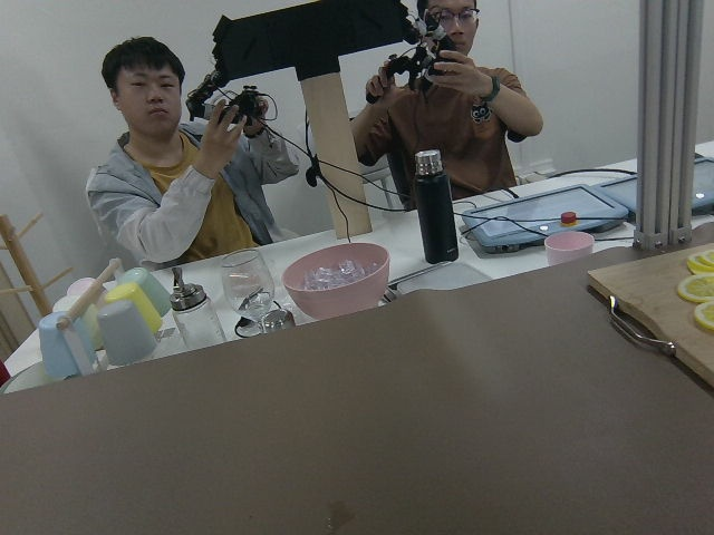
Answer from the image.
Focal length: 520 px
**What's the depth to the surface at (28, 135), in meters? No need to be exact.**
Around 2.33 meters

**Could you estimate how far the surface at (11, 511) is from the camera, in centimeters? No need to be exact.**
Around 51 centimeters

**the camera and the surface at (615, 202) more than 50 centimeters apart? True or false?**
True

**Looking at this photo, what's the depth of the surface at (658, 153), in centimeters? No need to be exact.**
Around 66 centimeters

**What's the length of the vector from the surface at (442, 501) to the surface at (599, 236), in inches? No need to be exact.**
Around 30 inches

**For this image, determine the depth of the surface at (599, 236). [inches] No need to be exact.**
Around 40 inches

